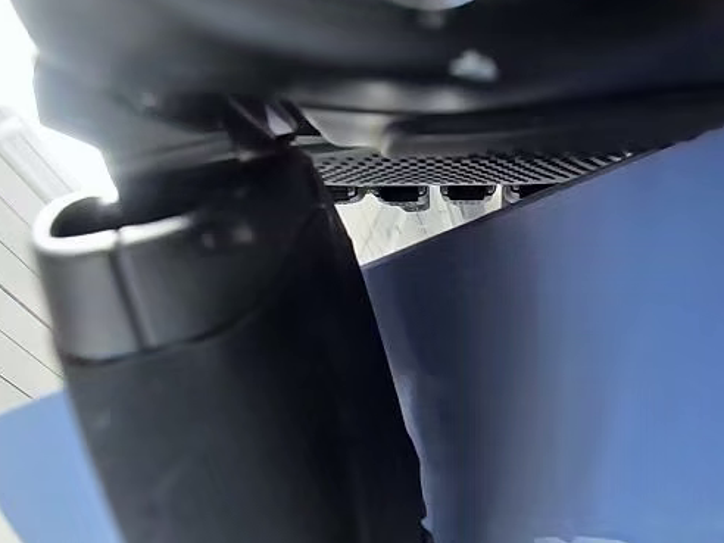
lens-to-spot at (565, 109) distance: 2.4 in
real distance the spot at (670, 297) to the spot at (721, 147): 1.0 in
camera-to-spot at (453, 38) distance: 2.1 in
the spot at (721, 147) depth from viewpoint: 2.6 in
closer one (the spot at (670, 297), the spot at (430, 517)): The spot at (670, 297)
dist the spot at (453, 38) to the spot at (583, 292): 2.2 in
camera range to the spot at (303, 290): 2.4 in
